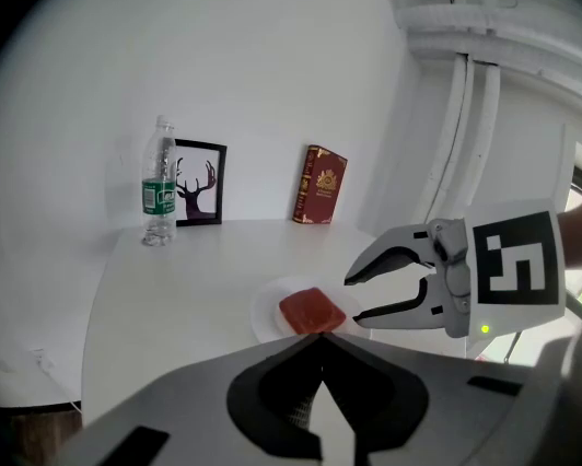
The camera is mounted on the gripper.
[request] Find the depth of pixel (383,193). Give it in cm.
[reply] 96.8 cm
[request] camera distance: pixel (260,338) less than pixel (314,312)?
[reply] yep
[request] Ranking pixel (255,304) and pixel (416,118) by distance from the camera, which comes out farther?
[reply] pixel (416,118)
